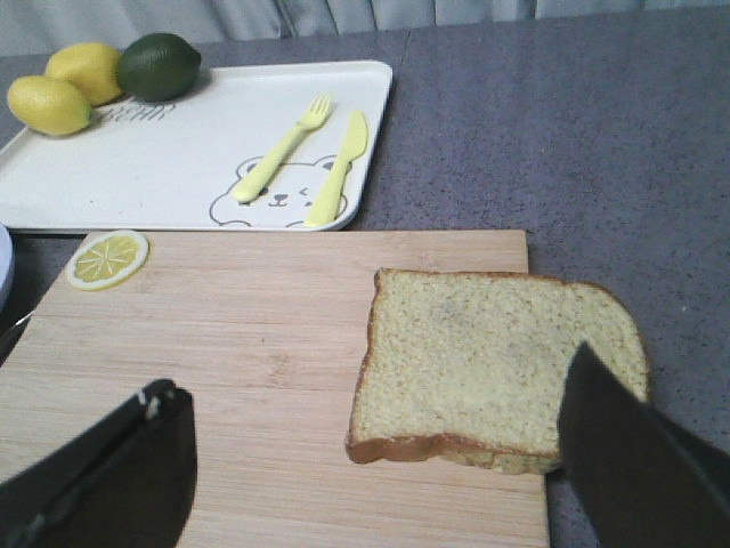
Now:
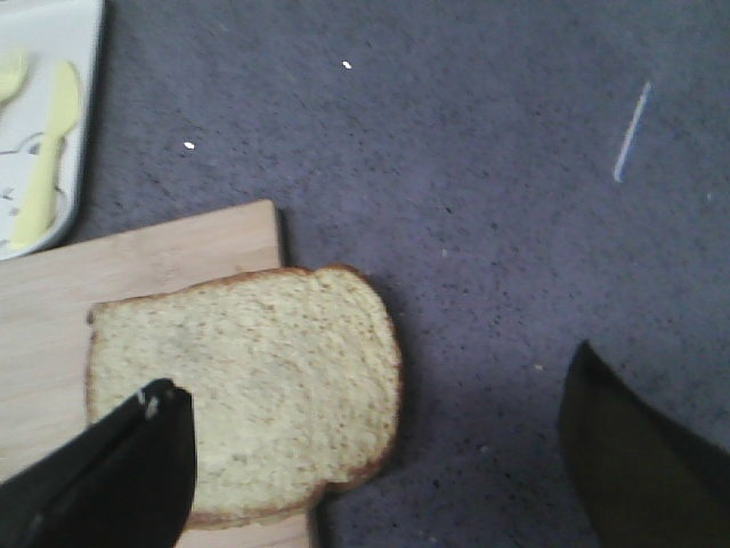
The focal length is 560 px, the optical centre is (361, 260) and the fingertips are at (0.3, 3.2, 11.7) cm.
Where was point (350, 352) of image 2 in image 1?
[601, 352]
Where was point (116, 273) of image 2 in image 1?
[390, 257]
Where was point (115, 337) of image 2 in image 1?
[395, 294]
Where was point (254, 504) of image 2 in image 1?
[507, 442]
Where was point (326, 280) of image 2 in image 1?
[581, 292]
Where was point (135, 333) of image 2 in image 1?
[411, 295]
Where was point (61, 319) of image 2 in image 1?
[342, 279]
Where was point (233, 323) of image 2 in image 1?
[494, 306]
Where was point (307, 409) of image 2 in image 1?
[559, 384]
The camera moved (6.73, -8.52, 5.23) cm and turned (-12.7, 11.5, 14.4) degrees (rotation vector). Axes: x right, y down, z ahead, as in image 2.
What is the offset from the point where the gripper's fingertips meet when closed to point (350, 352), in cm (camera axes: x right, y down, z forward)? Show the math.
Match in image 1: (601, 352)
Lens distortion: small
Corrected for the turn = (601, 352) rotated by (12.7, -11.5, -14.4) degrees = (477, 181)
Parallax in y = 181 − 352 = -171 px
Pixels from centre = 181 − 260 = -79 px
Depth = (focal length × move down − pixels from centre × move ahead) ÷ parallax = (560 × (-8.52) − (-79) × 5.23) ÷ (-171) = (-4771.2 − (-413.17)) ÷ (-171) = -4358.03 ÷ (-171) = 25.5 cm
Right of the camera = (x − centre x) × depth ÷ focal length = (350 − 361) × 25.5 ÷ 560 = -0.5 cm
Down from the camera = (y − centre y) × depth ÷ focal length = (352 − 260) × 25.5 ÷ 560 = 4.2 cm
Offset = (right, down, depth) − fingertips = (-0.5, 4.2, 25.5) − (0.3, 3.2, 11.7) = (-0.8, 1.0, 13.8) cm
Would the fingertips close on that exact spot? no
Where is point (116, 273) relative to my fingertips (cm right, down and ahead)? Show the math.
Match in image 1: (390, 257)
Lens distortion: small
Corrected for the turn = (390, 257) rotated by (12.7, -11.5, -14.4) degrees = (259, 138)
Parallax in x = 259 − 116 = 143 px
Pixels from centre = 259 − 361 = -102 px
Depth = (focal length × move right − pixels from centre × move ahead) ÷ parallax = (560 × 6.73 − (-102) × 5.23) ÷ 143 = (3768.8 − (-533.46)) ÷ 143 = 4302.26 ÷ 143 = 30.1 cm
Right of the camera ≈ -13.0 cm
Down from the camera ≈ 0.7 cm
Offset = (right, down, depth) − fingertips = (-13.0, 0.7, 30.1) − (0.3, 3.2, 11.7) = (-13.3, -2.5, 18.4) cm
Would the fingertips close on that exact spot? no
